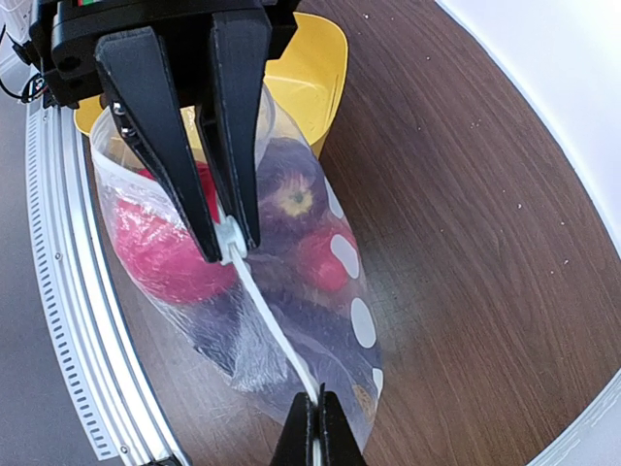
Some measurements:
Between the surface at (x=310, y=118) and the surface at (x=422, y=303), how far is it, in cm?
27.5 cm
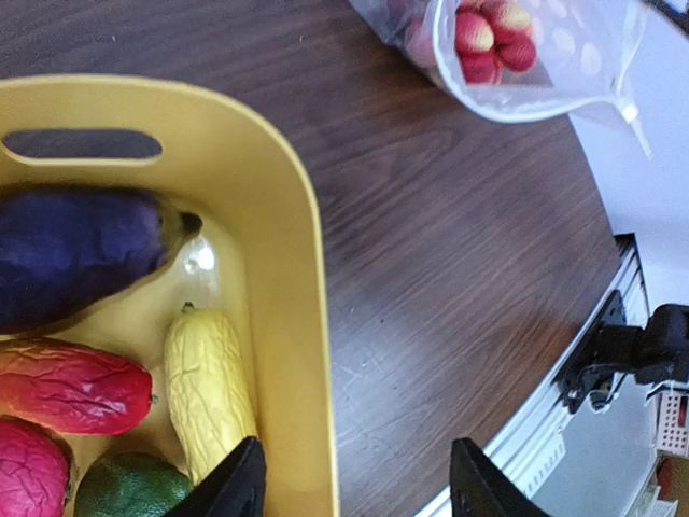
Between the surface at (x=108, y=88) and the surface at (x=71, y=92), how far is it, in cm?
1.6 cm
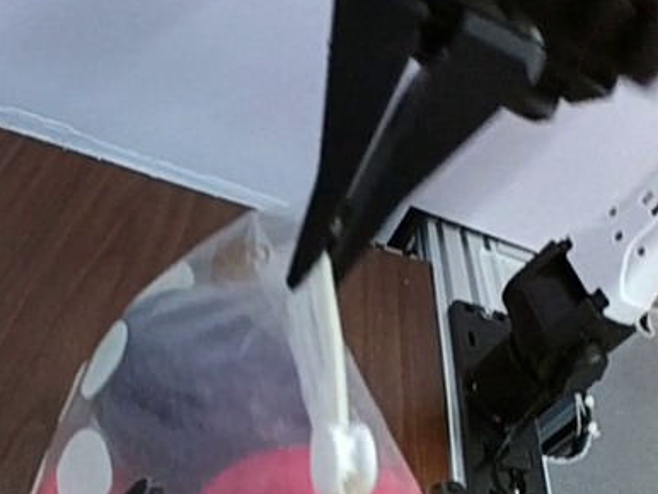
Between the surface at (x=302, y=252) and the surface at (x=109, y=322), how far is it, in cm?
27.9 cm
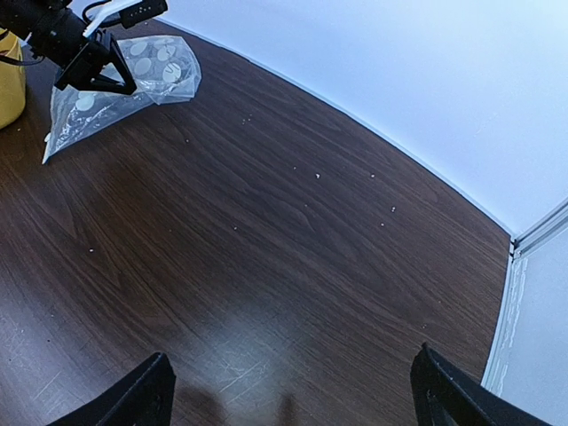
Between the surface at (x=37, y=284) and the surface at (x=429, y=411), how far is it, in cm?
34.7 cm
